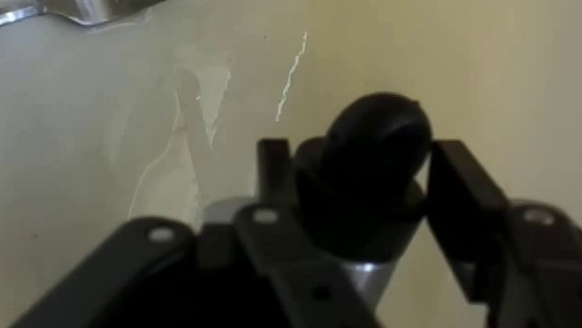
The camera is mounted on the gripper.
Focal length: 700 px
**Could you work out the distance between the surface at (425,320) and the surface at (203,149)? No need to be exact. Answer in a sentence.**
My estimate is 15 centimeters.

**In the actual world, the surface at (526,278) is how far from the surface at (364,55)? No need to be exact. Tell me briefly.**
Looks like 26 centimeters.

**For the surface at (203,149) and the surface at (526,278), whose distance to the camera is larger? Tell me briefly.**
Looks like the surface at (203,149).

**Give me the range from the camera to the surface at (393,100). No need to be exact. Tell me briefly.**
17 centimeters, roughly.

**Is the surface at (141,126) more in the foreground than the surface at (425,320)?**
yes

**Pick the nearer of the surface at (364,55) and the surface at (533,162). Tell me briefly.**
Closer: the surface at (364,55)

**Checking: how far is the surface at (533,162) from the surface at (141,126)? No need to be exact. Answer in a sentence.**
It comes to 23 centimeters.

